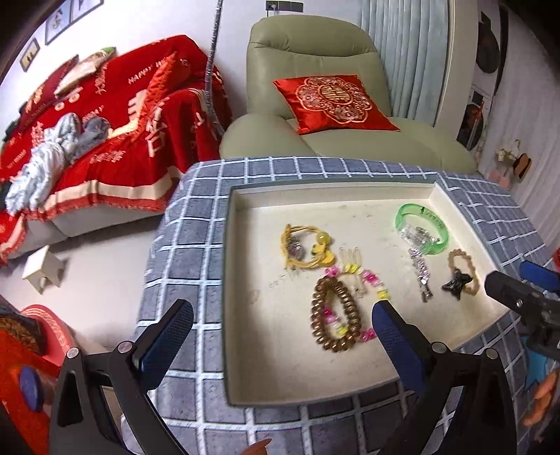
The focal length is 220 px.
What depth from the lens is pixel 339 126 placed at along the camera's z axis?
673 mm

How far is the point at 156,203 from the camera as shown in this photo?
27.26 inches

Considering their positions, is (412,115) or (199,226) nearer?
(199,226)

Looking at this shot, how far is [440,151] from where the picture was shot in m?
0.610

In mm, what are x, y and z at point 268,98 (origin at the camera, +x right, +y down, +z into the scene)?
(-66, -645, 840)

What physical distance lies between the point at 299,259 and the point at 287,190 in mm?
85

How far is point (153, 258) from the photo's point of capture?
20.6 centimetres

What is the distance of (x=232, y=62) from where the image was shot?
3.302 feet

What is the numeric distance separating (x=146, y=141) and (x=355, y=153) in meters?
0.679

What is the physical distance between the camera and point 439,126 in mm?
856

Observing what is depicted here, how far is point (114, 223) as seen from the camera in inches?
31.29

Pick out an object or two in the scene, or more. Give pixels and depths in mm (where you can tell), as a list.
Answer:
- yellow cord bracelet [305,245]
- red cushion [333,102]: 685 mm
- red-covered sofa [105,140]
- brown bead bracelet [317,315]
- pink-and-yellow bead string [371,278]
- green armchair [315,53]

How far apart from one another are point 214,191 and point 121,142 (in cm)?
81.2

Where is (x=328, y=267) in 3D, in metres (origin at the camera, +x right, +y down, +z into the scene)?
(0.042, 0.026, 0.195)

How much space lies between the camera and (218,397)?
12.5 centimetres

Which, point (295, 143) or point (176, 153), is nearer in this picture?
point (295, 143)

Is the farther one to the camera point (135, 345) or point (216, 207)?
point (216, 207)
